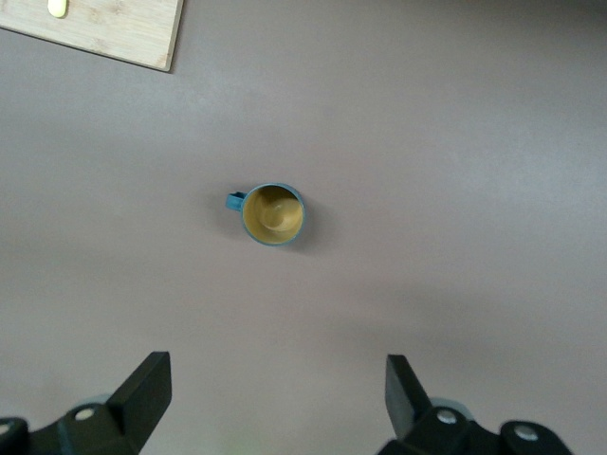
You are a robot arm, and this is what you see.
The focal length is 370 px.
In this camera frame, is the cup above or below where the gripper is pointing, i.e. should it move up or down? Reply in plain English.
Up, toward the cup.
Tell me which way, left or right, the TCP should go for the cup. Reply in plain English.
Should be left.
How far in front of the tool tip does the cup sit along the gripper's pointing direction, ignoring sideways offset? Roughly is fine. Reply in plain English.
Looks like 41 centimetres.
